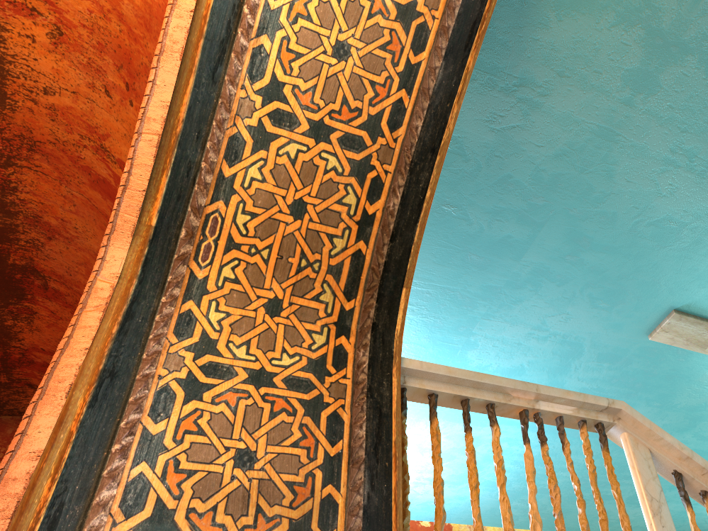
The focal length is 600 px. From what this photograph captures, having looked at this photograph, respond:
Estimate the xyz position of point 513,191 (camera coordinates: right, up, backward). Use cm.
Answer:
(98, 48, -372)

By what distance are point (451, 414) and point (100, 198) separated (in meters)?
3.20

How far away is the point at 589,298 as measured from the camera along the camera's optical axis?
4.33m

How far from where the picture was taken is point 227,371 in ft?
8.00

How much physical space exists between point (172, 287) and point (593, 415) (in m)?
2.06

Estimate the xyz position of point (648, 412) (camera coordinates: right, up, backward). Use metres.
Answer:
(2.84, -1.42, -5.35)

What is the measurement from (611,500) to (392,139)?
19.1 feet

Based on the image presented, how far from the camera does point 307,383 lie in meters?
2.50

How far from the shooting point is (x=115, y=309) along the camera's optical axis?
2.50 m

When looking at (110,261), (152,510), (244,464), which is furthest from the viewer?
(110,261)

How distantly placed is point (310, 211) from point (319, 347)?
608mm

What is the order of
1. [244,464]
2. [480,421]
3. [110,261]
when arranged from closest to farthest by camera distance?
[244,464], [110,261], [480,421]

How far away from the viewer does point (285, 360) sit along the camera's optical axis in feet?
8.37

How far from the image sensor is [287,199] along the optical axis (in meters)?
2.79

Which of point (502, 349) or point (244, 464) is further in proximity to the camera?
point (502, 349)

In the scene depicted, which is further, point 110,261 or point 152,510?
point 110,261

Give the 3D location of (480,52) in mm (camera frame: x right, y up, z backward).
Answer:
(636, 1112, -3164)

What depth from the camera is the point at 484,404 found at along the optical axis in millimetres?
2813

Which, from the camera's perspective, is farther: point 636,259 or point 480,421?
point 480,421

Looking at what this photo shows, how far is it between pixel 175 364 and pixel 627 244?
3.01m

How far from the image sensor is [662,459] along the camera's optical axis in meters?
2.85

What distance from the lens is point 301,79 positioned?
9.02ft

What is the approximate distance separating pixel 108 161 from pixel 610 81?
3245 mm
